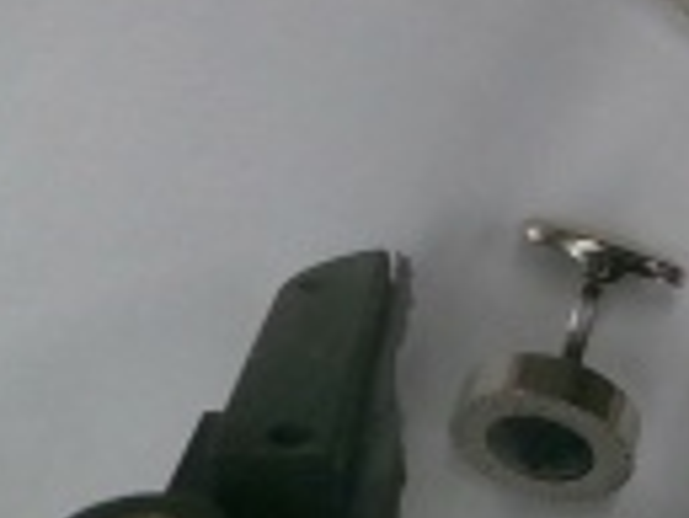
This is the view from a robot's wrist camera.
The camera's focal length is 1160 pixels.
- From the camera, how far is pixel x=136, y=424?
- 4.8 inches
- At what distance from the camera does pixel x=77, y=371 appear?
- 4.8 inches
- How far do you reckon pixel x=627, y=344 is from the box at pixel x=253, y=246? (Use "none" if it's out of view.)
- none
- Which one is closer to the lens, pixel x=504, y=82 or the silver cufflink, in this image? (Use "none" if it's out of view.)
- the silver cufflink
